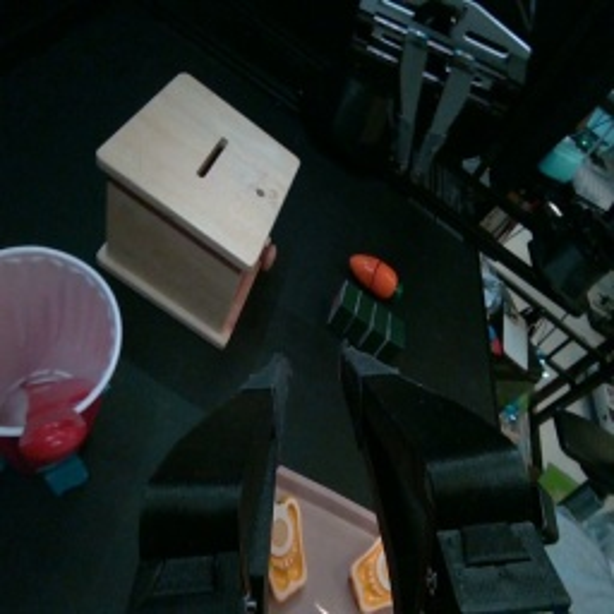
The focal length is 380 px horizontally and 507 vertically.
<question>What is the distance between the camera and the cup seen at 53,332, in cm?</question>
<answer>Approx. 27.6 centimetres.</answer>
<question>Judging by depth only, is pixel 145,284 nearer to the viewer than pixel 87,504?</question>
<answer>No.</answer>
<question>the depth at pixel 315,552, in cm?</question>
<answer>Approx. 31.7 centimetres.</answer>
<question>Give the depth of pixel 97,516 relative to the camera. Use cm.</question>
<answer>Approx. 26.7 centimetres.</answer>
